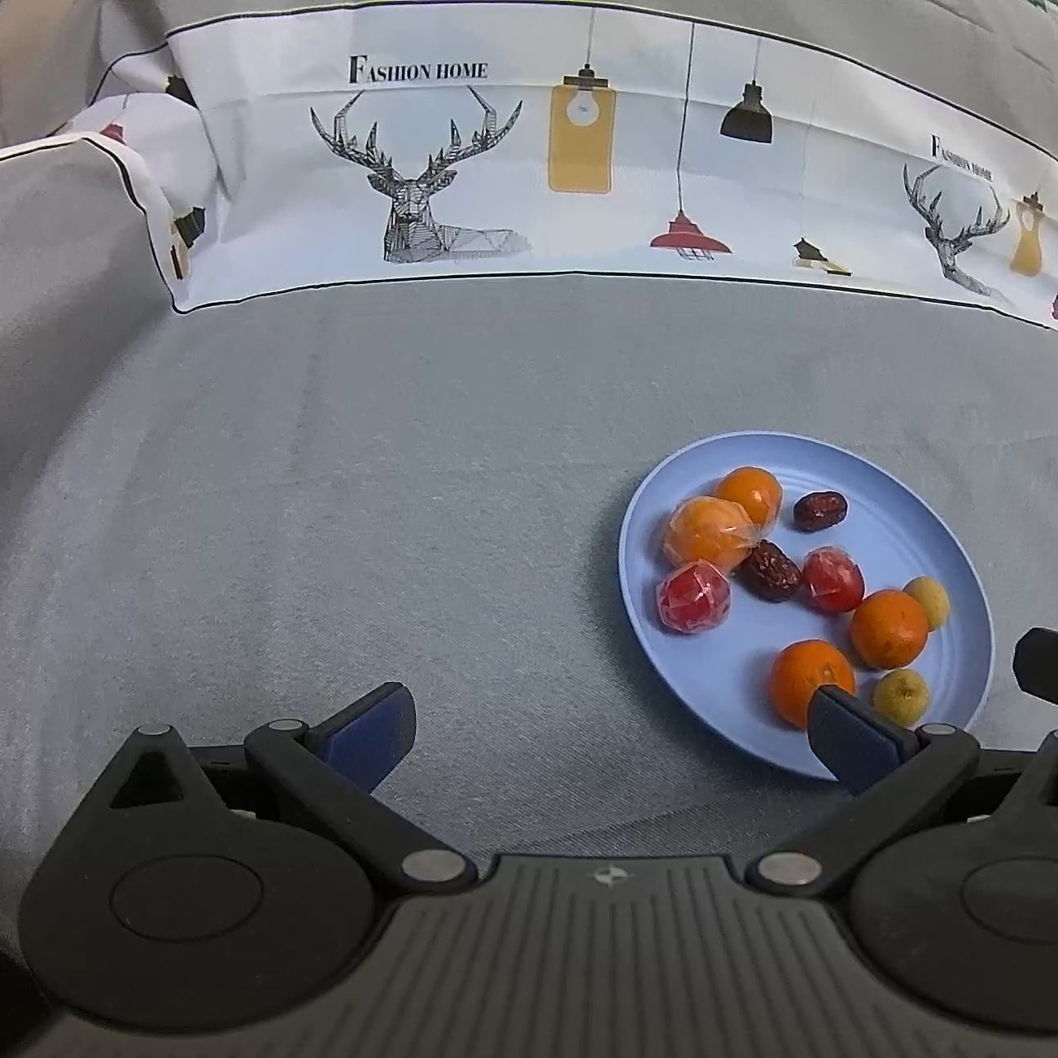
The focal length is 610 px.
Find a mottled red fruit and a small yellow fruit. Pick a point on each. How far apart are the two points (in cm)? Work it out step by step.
Mottled red fruit: pixel (694, 601), depth ≈ 25.6 cm
Small yellow fruit: pixel (902, 696), depth ≈ 24.5 cm
Difference in the image plane ≈ 10.5 cm
Depth difference = 25.6 - 24.5 = 1.1 cm
Total distance = sqrt(difference in the image plane^2 + depth difference^2) = sqrt(10.5^2 + 1.1^2) = 10.6 cm
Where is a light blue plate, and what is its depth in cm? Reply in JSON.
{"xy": [893, 534], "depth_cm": 32.8}
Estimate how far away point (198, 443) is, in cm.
29.5
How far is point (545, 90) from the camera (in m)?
0.445
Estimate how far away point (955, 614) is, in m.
0.293
